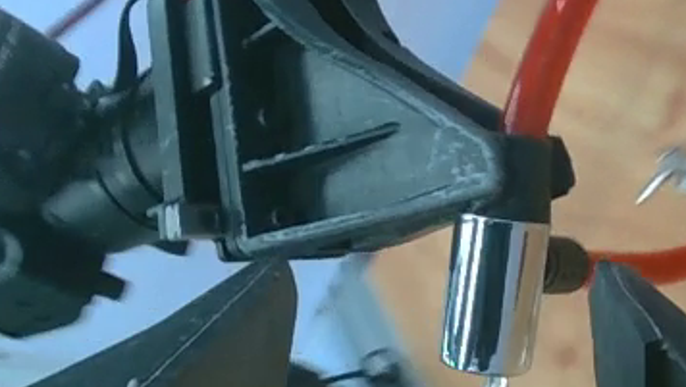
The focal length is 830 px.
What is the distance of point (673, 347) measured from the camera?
0.093 metres

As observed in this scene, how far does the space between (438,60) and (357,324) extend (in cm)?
27.5

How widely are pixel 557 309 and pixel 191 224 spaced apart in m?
0.349

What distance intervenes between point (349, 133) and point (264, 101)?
0.032 m

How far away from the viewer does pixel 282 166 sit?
23.7 centimetres

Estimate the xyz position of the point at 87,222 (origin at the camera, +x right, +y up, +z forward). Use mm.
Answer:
(-91, -10, 319)

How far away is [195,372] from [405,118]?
0.125m

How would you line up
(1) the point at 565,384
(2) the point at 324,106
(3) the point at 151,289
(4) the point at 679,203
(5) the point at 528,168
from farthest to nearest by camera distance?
(3) the point at 151,289 → (1) the point at 565,384 → (4) the point at 679,203 → (2) the point at 324,106 → (5) the point at 528,168

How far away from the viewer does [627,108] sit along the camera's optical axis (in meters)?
0.528

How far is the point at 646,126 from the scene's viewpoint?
503 millimetres

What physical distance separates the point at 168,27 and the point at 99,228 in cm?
9.9

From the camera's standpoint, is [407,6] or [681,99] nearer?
[681,99]

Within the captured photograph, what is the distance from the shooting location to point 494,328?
20.4 cm

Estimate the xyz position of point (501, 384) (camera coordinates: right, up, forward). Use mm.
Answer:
(42, -50, 215)

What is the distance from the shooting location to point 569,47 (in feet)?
0.651

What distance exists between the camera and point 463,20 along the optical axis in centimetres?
82.1

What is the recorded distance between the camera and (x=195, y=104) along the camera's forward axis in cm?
25.2

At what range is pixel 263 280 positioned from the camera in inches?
5.33

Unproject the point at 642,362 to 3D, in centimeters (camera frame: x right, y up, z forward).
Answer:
(3.5, -2.0, 9.2)

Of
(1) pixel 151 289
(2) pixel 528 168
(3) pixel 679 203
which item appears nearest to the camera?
(2) pixel 528 168

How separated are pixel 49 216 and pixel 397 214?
0.168m

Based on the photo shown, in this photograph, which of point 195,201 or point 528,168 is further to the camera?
point 195,201

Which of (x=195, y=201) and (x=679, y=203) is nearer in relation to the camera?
(x=195, y=201)
